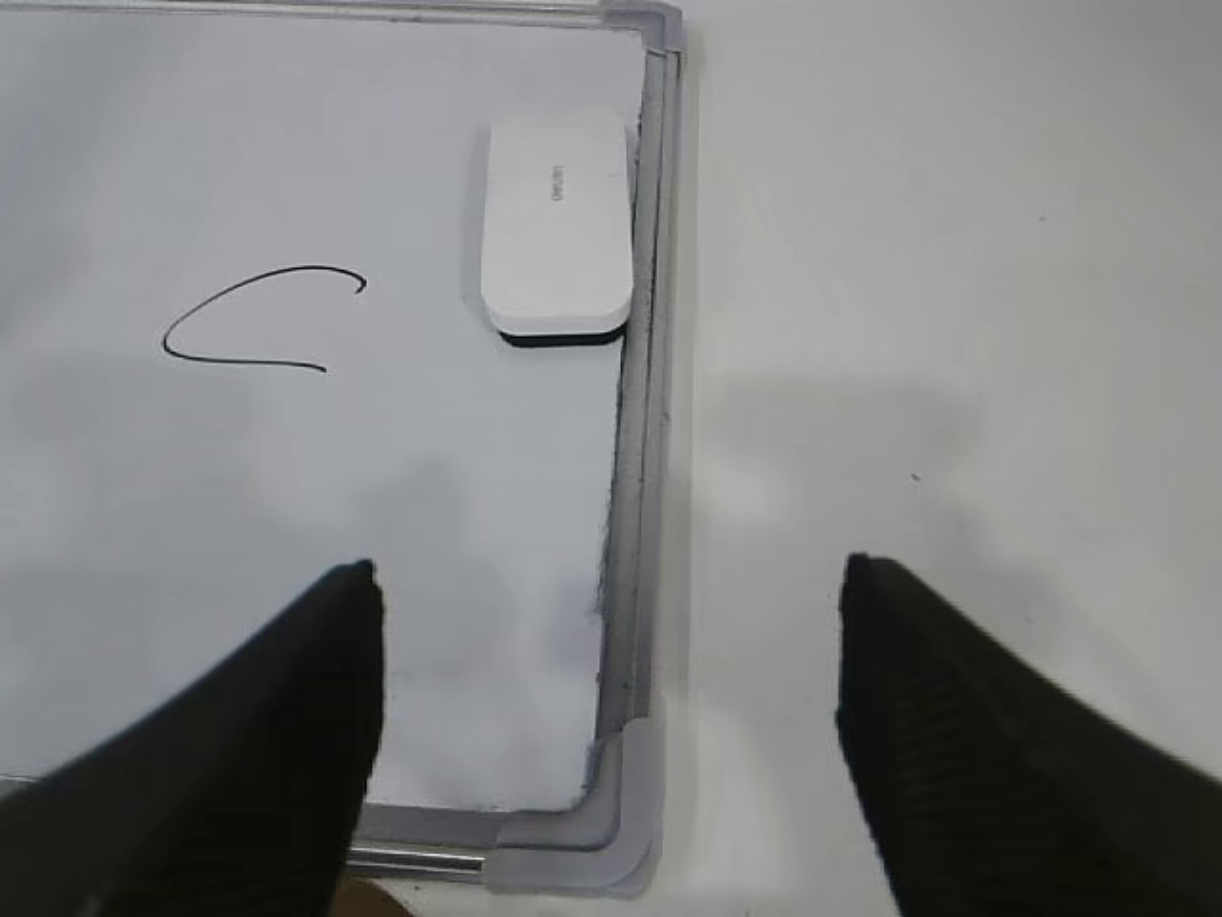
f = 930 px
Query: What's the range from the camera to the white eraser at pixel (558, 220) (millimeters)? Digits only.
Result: 381
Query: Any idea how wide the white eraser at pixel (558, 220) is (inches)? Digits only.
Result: 2.4
